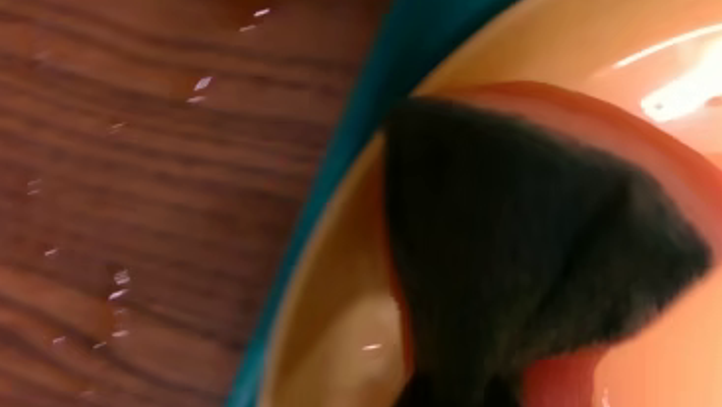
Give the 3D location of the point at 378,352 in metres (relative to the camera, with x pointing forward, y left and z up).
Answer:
(0.115, -0.004, -0.026)

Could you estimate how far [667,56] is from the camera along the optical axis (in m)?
0.094

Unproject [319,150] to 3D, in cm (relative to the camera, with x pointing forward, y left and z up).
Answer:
(11.6, 0.7, 1.0)

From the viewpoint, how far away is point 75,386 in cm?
13.8

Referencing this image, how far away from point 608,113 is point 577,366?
43 millimetres

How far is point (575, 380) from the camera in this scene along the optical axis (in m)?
0.106

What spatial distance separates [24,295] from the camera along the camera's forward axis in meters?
0.135

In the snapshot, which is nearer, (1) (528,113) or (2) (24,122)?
(1) (528,113)

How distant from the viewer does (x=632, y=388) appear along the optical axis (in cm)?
10.7

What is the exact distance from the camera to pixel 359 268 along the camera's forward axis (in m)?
0.113

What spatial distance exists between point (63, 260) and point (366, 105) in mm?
67

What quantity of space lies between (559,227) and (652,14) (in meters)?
0.036

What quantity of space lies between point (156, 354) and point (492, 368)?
0.073 metres

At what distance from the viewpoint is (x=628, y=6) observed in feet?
0.305

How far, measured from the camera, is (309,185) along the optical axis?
11.8 cm

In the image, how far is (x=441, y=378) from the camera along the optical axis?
8.8 cm

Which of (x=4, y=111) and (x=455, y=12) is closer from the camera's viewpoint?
(x=455, y=12)

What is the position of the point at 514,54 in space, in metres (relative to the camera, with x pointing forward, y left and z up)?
(0.099, -0.025, 0.024)

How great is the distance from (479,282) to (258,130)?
1.95 inches

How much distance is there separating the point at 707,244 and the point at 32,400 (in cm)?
13.3
